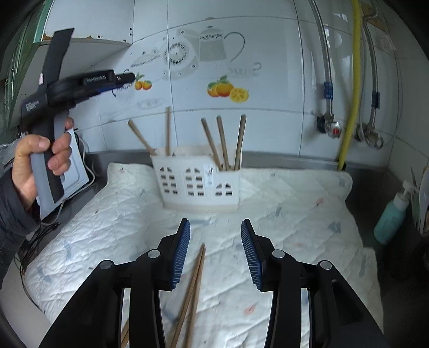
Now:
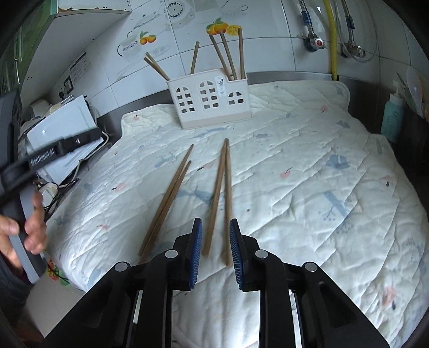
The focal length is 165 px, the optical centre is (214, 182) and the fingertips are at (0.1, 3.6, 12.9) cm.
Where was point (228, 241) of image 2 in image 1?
out of view
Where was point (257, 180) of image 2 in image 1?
[221, 311]
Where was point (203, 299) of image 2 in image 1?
out of view
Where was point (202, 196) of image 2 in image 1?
[168, 315]
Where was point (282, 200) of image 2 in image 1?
[237, 336]
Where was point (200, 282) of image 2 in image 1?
out of view
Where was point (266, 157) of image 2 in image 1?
[237, 282]
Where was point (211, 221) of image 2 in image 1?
[173, 341]
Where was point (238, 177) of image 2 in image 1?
[204, 303]
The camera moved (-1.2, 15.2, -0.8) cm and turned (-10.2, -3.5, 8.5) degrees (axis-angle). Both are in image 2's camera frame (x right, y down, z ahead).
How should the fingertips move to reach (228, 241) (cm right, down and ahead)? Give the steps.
In image 1: out of view, so can't triangulate
Depth ≈ 16.2 cm
Right of the camera ≈ 1.4 cm
Down from the camera ≈ 6.1 cm
From the fingertips = (right, down, depth) - fingertips = (1.4, 6.1, 16.2) - (0.1, 3.6, 12.9) = (1.3, 2.5, 3.3) cm
Would closing now pinch that exact spot? no
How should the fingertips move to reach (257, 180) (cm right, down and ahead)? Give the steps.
In image 1: (221, 311)
Lens distortion: too large to triangulate
Depth ≈ 22.1 cm
Right of the camera ≈ 6.0 cm
Down from the camera ≈ -0.3 cm
From the fingertips = (right, down, depth) - fingertips = (6.0, -0.3, 22.1) - (0.1, 3.6, 12.9) = (5.9, -3.9, 9.2) cm
Would closing now pinch that exact spot? no
